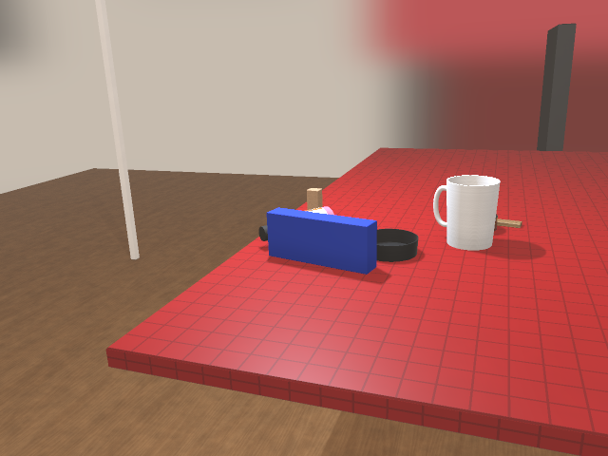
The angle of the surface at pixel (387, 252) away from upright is 3°.
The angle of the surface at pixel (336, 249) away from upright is 0°.
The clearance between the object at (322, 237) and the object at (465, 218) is 17.9 cm.
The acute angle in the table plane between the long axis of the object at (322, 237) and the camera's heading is 57°.
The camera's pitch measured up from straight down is 73°.
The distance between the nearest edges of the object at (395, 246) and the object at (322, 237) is 2.9 cm.
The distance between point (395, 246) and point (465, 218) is 14.9 cm.
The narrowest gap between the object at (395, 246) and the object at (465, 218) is 7.0 cm.
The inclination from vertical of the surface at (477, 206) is 3°.
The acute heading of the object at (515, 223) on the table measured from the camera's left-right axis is 31°.
